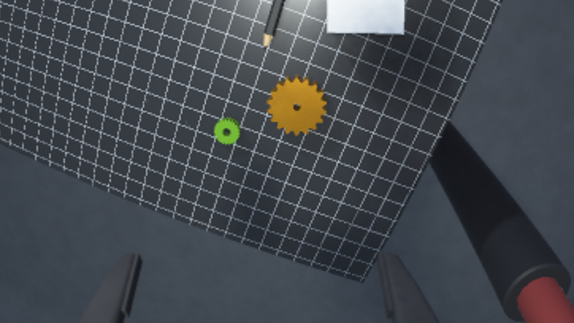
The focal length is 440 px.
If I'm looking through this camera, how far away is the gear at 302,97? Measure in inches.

14.6

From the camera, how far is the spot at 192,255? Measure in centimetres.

131.8

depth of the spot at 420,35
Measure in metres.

0.355

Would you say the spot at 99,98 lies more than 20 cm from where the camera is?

Yes

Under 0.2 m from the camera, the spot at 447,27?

No

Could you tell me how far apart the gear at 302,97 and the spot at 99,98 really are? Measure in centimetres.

20.3

